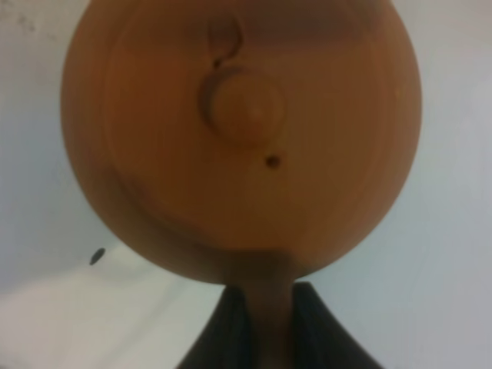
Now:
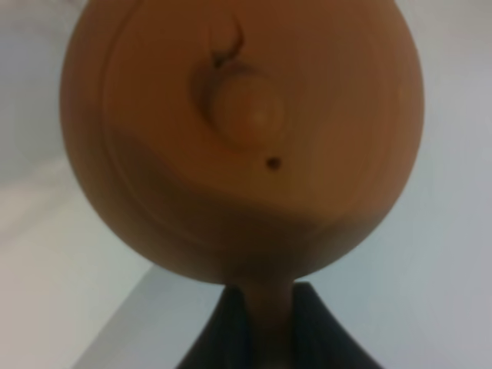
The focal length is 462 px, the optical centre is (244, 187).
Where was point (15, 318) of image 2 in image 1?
[169, 350]
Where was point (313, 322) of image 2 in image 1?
on the gripper
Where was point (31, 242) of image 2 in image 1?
[160, 278]
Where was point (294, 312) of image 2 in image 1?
on the gripper
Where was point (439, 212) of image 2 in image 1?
out of view
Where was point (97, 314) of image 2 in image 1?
hidden
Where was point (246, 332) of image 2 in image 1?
on the gripper
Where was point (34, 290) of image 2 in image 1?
[177, 322]
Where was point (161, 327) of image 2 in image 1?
hidden
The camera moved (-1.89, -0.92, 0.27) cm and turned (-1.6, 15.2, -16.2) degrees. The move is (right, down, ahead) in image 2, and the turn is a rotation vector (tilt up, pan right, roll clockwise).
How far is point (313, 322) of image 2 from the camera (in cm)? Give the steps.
In image 1: it moves with the camera, so can't triangulate
Depth ≈ 9.4 cm
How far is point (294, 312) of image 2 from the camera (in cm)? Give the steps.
In image 1: it moves with the camera, so can't triangulate
Depth ≈ 10.1 cm
